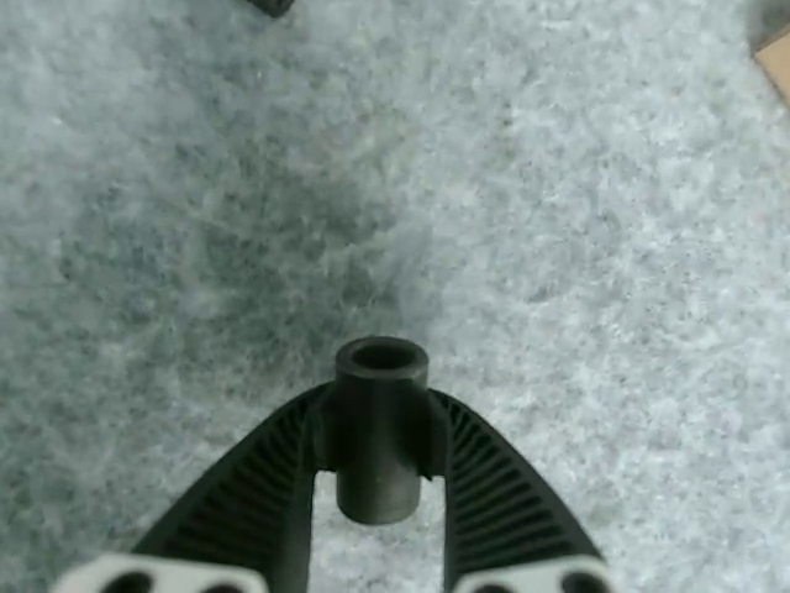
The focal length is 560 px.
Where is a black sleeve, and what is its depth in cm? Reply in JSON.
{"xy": [379, 445], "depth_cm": 10.8}
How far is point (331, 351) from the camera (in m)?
0.144
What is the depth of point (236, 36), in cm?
14.8
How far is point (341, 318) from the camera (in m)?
0.146
